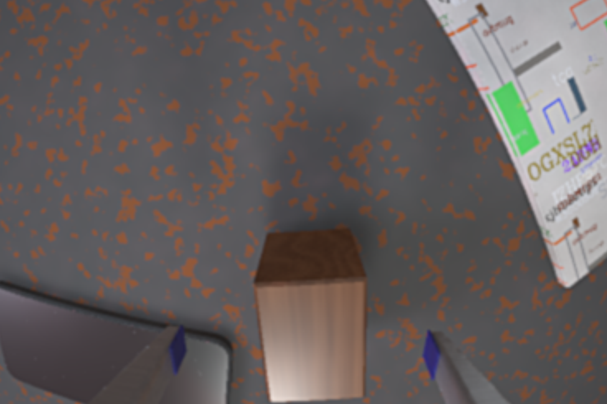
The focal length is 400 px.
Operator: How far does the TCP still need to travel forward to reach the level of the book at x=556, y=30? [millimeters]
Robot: 45 mm more.
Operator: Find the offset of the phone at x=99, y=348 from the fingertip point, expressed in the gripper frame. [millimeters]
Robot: The fingertips need to go 113 mm left, 42 mm down and 39 mm forward.
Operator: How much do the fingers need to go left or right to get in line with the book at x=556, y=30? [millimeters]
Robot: Best guess: 117 mm right.
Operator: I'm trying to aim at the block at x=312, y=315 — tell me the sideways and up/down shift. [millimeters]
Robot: 3 mm right and 15 mm up to line up with the block at x=312, y=315.
